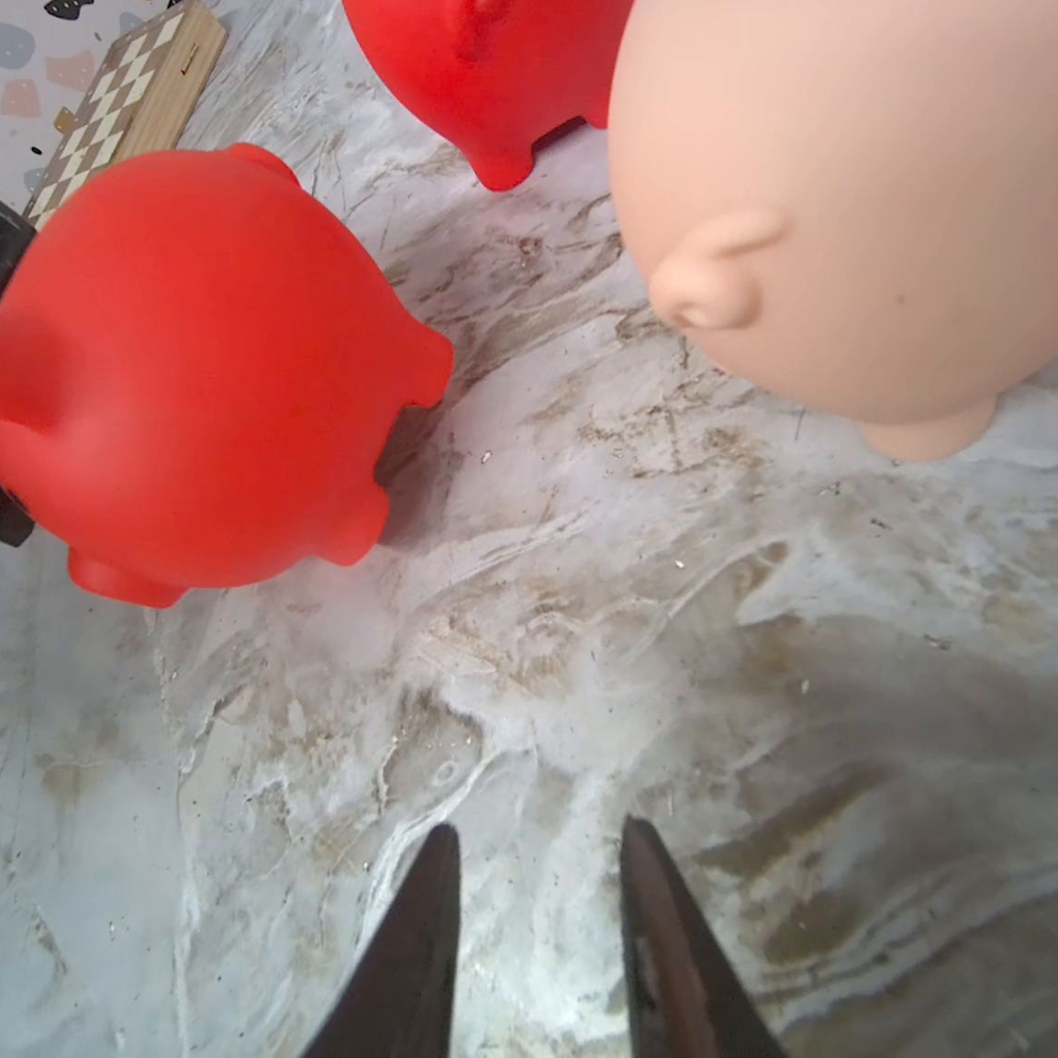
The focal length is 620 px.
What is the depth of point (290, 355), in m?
0.145
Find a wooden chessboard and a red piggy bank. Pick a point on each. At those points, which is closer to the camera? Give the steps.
Wooden chessboard: pixel (140, 100), depth ≈ 42.7 cm
Red piggy bank: pixel (201, 356), depth ≈ 13.6 cm
Compare the depths: 13.6 < 42.7
Closer to the camera: red piggy bank
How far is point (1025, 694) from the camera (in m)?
0.120
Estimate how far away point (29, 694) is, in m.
0.292
